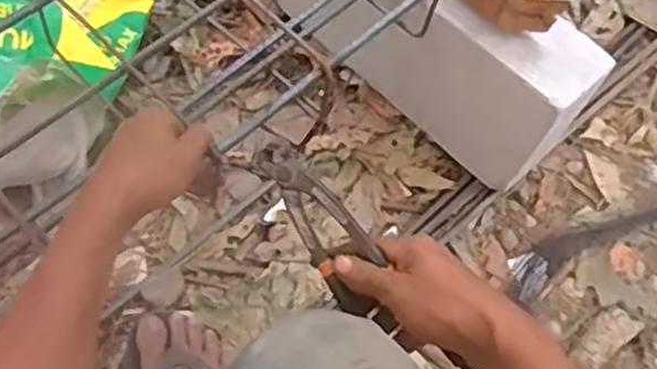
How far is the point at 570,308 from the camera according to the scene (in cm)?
90.0

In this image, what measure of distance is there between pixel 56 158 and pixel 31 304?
0.426 meters

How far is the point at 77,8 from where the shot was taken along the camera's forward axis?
918mm

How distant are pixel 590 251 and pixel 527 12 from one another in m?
0.332

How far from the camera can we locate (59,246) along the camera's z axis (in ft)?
1.540

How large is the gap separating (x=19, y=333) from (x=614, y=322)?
0.686 meters

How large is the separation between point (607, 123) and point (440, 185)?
24.3 centimetres

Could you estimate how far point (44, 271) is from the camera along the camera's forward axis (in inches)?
17.62

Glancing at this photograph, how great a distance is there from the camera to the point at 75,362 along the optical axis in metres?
0.434

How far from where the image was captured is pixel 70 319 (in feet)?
1.449

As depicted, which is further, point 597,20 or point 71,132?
point 597,20

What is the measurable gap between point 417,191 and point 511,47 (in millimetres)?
226

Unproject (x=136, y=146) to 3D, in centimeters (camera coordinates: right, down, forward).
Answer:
(-14.4, -2.8, 54.1)

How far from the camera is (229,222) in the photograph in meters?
0.877

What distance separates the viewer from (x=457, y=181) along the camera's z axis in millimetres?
944

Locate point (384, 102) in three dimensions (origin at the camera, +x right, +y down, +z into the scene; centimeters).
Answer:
(6.8, -10.6, 96.0)

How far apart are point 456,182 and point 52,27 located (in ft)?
1.727

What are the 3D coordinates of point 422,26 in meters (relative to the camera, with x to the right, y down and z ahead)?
(0.095, -0.166, 0.788)

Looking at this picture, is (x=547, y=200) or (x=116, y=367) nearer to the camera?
(x=116, y=367)

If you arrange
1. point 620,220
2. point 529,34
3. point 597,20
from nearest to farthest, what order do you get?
point 529,34, point 620,220, point 597,20

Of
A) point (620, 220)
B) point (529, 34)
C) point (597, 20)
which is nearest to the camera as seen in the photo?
point (529, 34)

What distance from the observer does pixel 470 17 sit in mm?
798

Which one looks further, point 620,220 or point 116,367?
point 620,220
